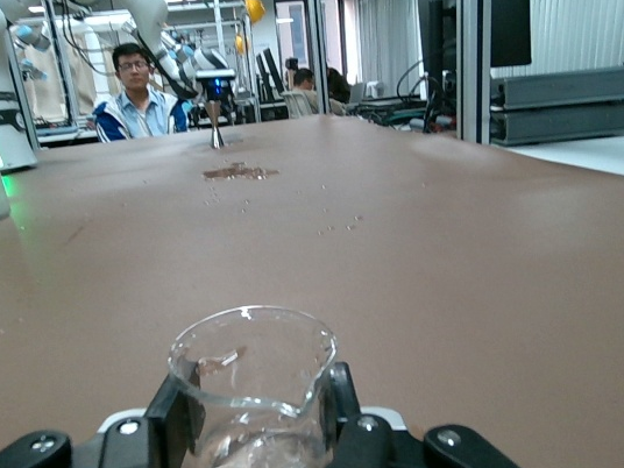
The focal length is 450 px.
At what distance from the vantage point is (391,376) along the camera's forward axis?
217 millimetres

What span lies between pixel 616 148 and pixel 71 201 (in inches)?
34.07

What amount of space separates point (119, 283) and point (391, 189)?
34.4cm

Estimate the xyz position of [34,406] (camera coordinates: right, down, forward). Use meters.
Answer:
(-0.135, 0.084, 0.215)

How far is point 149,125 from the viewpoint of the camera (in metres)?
2.325

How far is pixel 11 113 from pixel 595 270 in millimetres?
1231

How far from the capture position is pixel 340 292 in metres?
0.307

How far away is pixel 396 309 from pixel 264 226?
221 mm

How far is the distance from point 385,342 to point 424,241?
0.157 metres

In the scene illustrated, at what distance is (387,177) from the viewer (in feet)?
2.079

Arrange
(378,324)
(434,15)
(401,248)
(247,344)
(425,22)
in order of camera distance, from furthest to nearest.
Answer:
(425,22), (434,15), (401,248), (378,324), (247,344)

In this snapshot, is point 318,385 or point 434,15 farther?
point 434,15

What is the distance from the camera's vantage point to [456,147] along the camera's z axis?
794mm

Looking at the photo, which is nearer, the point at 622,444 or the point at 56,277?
the point at 622,444

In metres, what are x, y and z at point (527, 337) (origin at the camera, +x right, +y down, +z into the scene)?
(0.111, 0.053, 0.238)

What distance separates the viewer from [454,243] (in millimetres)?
374

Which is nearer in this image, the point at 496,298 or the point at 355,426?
the point at 355,426

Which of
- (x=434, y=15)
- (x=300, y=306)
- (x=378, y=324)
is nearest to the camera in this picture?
(x=378, y=324)

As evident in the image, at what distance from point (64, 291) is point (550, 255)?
0.369 metres

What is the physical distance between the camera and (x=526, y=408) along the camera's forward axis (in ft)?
0.623

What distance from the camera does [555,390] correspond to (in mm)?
199

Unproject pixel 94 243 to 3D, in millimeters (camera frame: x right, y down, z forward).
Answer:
(-227, 10, 461)

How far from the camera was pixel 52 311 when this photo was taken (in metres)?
0.314
